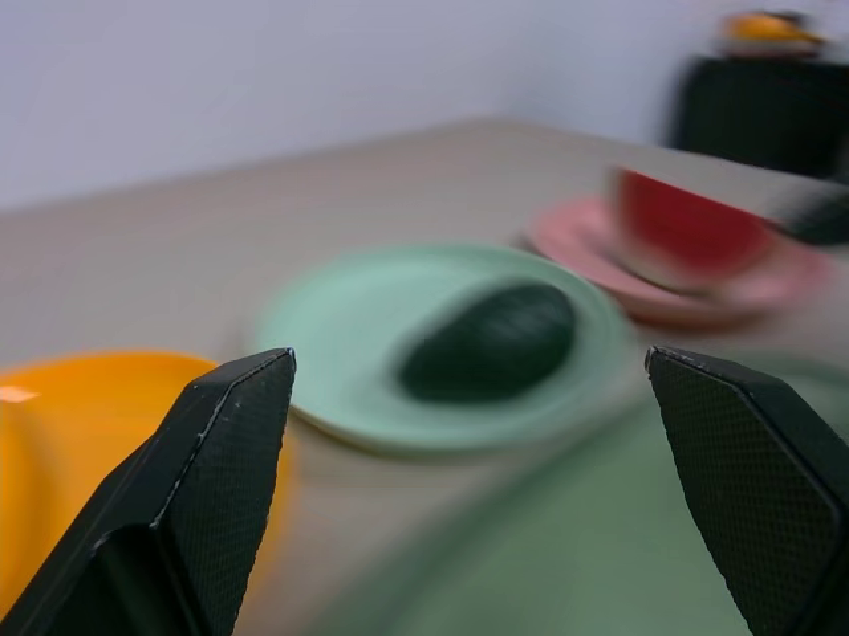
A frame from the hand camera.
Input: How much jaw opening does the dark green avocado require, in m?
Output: 0.049 metres
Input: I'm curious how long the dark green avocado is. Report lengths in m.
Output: 0.087 metres
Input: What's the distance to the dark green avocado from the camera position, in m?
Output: 0.238 metres
